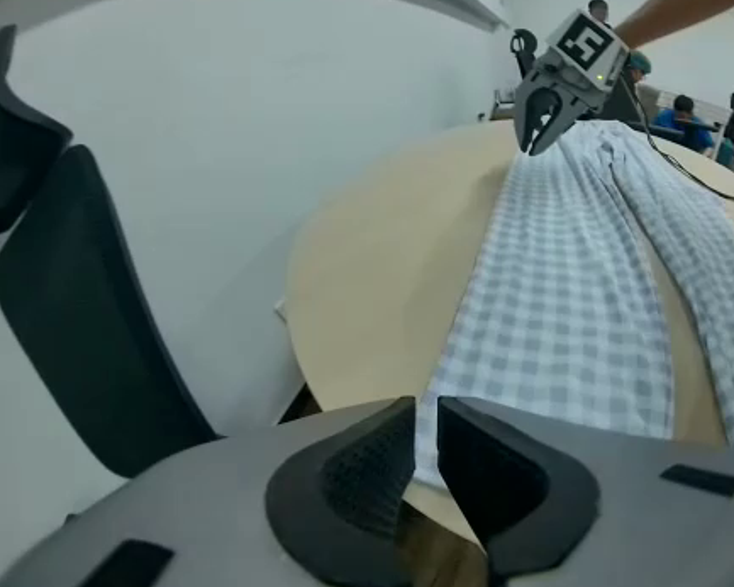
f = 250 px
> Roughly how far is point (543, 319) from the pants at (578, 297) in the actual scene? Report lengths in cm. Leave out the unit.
4.4
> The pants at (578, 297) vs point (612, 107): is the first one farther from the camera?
no
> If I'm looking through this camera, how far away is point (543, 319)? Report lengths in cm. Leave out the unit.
17.4
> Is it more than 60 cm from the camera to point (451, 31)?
yes
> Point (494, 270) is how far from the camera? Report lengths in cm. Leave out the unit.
22.6
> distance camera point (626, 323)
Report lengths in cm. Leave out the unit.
14.0
